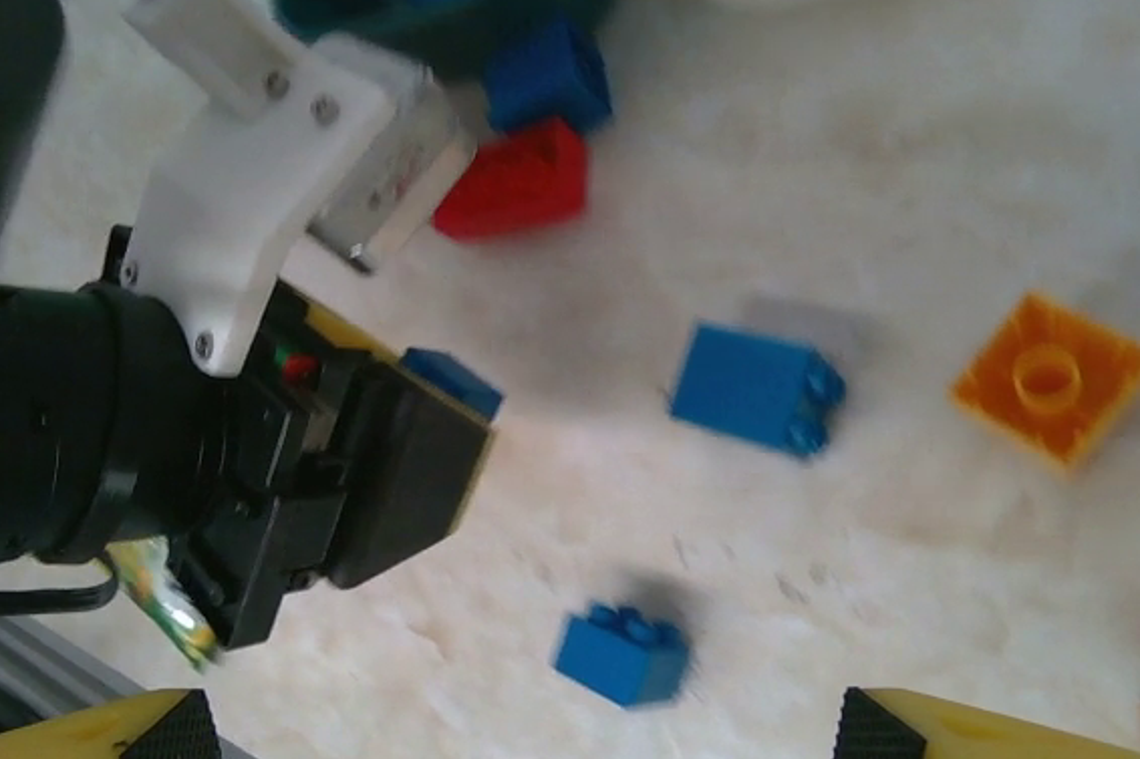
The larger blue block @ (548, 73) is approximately 2 inches in width.
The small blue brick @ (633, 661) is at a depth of 9 inches.
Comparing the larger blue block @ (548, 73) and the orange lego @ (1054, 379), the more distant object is the larger blue block.
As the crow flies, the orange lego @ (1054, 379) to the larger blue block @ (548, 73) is 8 inches.
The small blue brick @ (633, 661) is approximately 1 inch in width.
